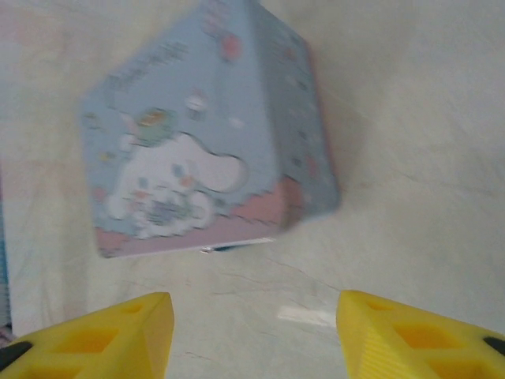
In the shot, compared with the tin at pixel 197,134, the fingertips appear lower.
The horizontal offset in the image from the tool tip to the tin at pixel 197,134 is 3.0 centimetres to the left.
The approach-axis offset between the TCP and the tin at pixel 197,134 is 9.7 centimetres.
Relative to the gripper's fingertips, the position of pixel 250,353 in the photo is lower.
